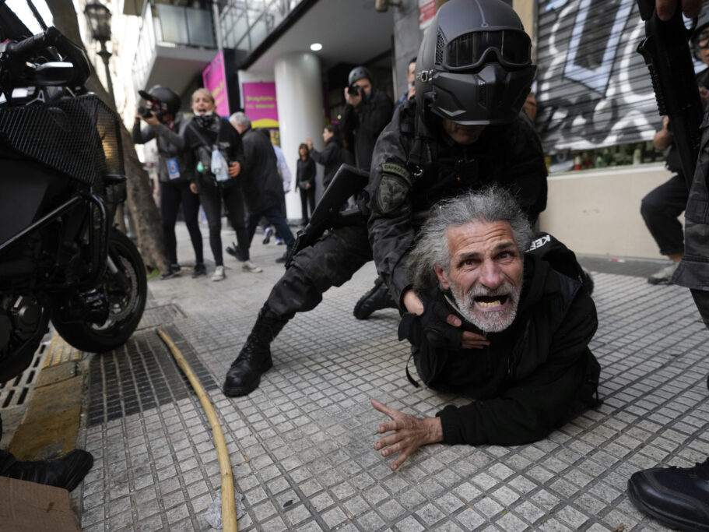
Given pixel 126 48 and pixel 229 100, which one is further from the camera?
pixel 126 48

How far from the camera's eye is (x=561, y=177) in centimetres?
512

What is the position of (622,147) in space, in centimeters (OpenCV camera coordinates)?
(285, -126, 473)

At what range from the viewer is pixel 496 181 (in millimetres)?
2109

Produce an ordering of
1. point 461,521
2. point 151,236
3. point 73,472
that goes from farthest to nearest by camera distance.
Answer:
point 151,236 > point 73,472 > point 461,521

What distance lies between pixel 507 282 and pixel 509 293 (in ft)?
0.14

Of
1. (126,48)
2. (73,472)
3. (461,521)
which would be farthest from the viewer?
(126,48)

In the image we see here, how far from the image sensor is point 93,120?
2.50 meters

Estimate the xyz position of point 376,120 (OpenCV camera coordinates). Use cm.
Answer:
(23, -149, 460)

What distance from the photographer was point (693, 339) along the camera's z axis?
101 inches

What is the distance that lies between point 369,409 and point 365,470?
451mm

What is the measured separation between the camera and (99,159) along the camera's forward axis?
2534 millimetres

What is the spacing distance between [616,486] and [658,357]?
1.23 m

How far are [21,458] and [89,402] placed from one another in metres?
0.46

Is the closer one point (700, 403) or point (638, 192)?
point (700, 403)

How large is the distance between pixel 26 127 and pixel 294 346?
1.83 meters

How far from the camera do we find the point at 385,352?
8.98ft

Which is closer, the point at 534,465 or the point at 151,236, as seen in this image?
the point at 534,465

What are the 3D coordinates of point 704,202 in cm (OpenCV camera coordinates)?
(94, -17, 119)

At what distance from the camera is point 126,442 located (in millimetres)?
1906

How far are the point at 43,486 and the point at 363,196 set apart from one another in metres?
1.79

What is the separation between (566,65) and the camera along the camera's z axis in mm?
5011

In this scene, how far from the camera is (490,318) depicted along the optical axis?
1.61 metres
